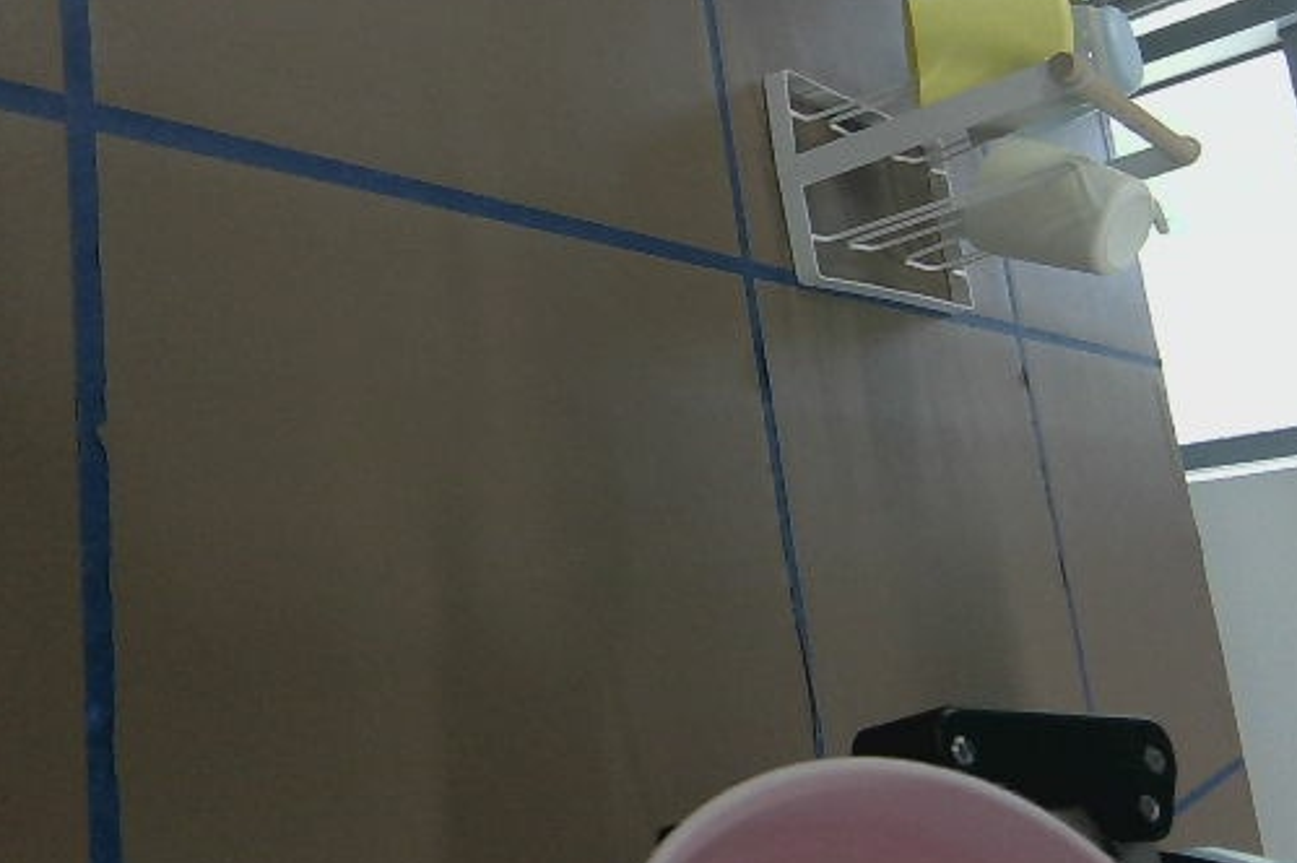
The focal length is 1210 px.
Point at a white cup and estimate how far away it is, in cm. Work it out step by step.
Position in the image: (1048, 204)
Edge pixels: (979, 185), (1144, 240)
Apparent size = √((1144 - 979)² + (240 - 185)²) = 174 px
Physical size ≈ 9.5 cm
Distance from the camera = focal length · physical size / apparent size = 1210 · 9.5 / 174 = 66.1 cm
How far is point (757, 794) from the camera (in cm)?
22.5
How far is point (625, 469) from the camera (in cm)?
55.4
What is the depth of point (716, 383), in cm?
62.5
